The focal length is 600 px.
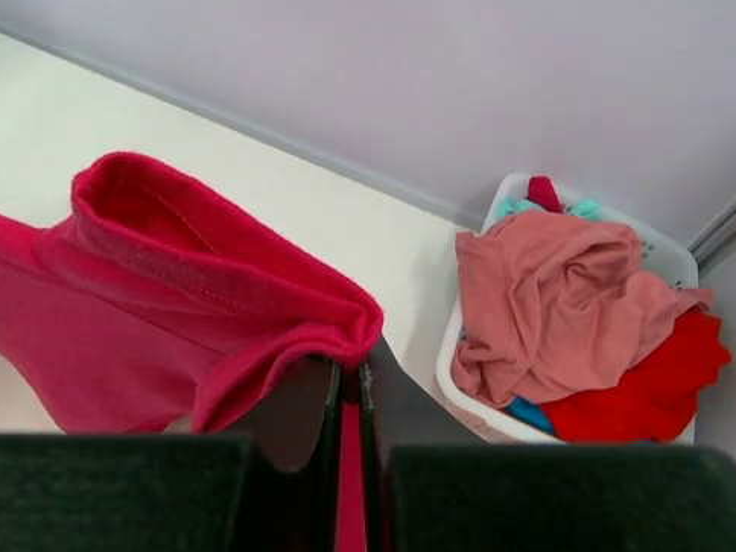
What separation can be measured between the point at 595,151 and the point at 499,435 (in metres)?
0.363

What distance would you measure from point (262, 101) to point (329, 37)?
158 millimetres

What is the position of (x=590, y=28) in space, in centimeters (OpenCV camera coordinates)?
(23.1, -25.7, 60.6)

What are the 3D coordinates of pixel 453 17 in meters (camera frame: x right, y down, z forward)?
(0.095, -0.286, 0.646)

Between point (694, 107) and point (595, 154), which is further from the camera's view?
point (595, 154)

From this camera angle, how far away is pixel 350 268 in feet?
2.470

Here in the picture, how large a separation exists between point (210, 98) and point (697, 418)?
747 mm

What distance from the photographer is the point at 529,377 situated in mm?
586

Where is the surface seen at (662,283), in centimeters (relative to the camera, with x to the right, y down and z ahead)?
(29.5, 0.7, 59.8)

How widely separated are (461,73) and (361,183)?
223mm

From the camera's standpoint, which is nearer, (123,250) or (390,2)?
(123,250)

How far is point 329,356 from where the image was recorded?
0.369 feet

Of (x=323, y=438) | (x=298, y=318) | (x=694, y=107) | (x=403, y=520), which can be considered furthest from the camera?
(x=694, y=107)

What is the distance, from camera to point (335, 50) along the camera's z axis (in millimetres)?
727

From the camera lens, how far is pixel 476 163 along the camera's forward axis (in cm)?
78.3

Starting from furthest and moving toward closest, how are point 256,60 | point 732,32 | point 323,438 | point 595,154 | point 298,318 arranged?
point 256,60, point 595,154, point 732,32, point 298,318, point 323,438

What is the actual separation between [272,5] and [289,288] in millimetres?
676

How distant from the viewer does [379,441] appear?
75mm

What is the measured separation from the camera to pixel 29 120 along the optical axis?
2.573 ft

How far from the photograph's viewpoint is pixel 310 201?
31.61 inches

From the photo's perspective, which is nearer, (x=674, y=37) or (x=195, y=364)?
(x=195, y=364)

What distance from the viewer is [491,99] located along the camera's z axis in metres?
0.706

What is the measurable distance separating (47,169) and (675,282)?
0.805 meters
